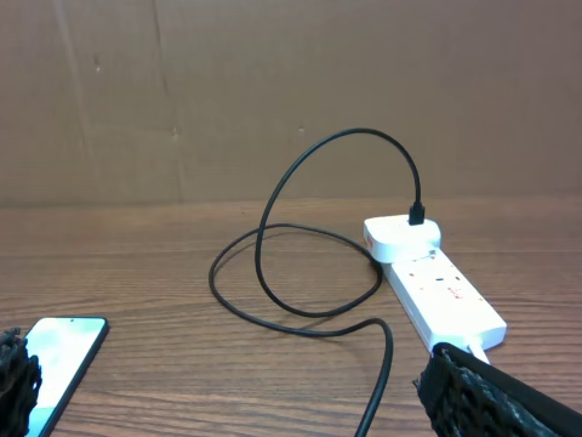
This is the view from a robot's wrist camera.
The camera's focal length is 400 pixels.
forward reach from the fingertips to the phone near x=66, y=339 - 20.8 cm
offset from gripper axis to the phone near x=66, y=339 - 15.8 cm to the left and 18.1 cm down
